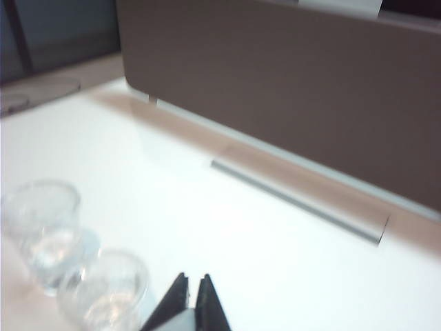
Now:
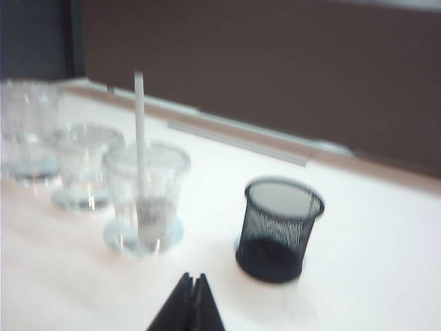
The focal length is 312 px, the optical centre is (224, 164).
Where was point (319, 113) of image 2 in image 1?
[404, 168]
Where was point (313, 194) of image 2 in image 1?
out of view
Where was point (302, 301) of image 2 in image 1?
out of view
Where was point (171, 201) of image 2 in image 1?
out of view
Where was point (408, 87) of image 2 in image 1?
out of view
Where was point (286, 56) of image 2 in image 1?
[366, 95]
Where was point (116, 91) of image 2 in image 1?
[159, 102]
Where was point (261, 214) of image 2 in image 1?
out of view
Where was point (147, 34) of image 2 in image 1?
[192, 49]
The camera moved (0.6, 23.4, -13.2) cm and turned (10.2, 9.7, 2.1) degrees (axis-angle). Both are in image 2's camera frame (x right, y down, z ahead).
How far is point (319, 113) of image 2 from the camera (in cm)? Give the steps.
Same point in image 1: (404, 168)
Lens distortion: small
Without the rotation = (404, 168) rotated by (-10.2, -9.7, -2.1) degrees = (342, 217)
Parallax in y = 217 − 113 = 104 px
Pixels from centre = 217 − 164 = 53 px
Depth = (focal length × move down − pixels from centre × move ahead) ÷ parallax = (312 × 23.4 − 53 × (-13.2)) ÷ 104 = (7300.8 − (-699.6)) ÷ 104 = 8000.4 ÷ 104 = 76.9 cm
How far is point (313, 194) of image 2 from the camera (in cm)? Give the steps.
Same point in image 1: out of view, so can't triangulate
Depth ≈ 36.9 cm
